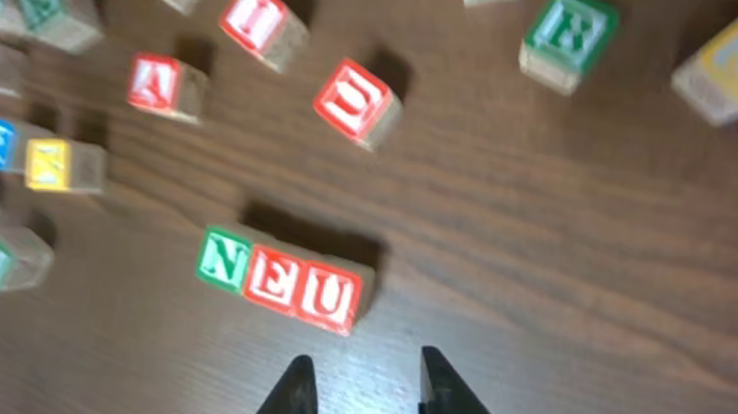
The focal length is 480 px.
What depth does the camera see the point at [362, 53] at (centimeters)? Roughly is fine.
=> 26 cm
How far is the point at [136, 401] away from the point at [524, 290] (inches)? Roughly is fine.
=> 10 in
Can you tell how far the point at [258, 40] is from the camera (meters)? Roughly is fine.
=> 0.25 m
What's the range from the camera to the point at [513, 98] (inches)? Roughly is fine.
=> 10 in
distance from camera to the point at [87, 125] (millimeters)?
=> 311 mm
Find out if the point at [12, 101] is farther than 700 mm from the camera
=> no
